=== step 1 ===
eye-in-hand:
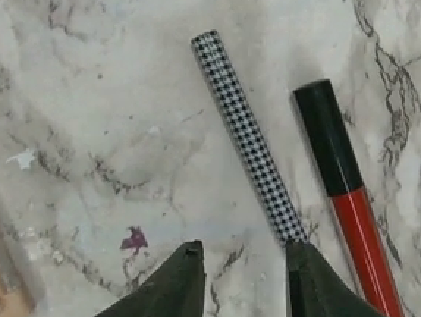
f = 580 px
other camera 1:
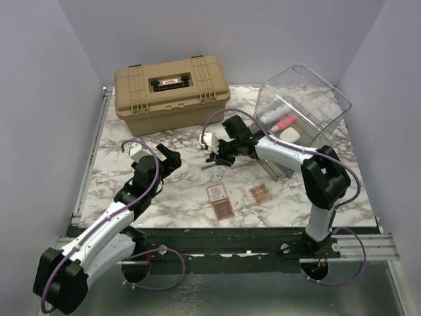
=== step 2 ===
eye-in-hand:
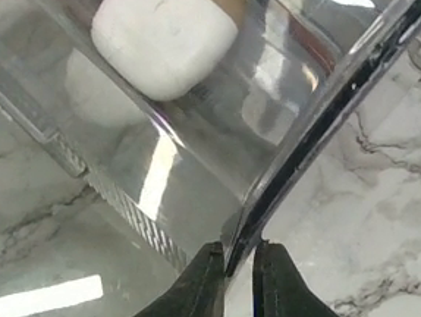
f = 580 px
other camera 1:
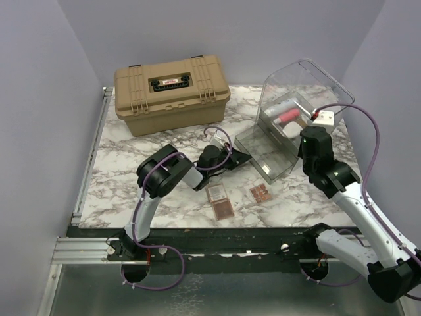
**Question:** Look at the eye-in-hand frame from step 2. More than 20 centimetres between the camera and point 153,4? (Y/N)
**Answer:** Y

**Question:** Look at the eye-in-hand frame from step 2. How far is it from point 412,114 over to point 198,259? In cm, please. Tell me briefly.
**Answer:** 32.7 centimetres

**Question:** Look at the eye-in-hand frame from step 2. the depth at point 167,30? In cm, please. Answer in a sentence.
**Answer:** Its depth is about 26.1 centimetres.

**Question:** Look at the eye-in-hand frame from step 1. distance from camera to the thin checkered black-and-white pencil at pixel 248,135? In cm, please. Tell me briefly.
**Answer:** 19.3 centimetres from the camera.

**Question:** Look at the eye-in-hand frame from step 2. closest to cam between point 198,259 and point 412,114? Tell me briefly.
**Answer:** Going with point 198,259.

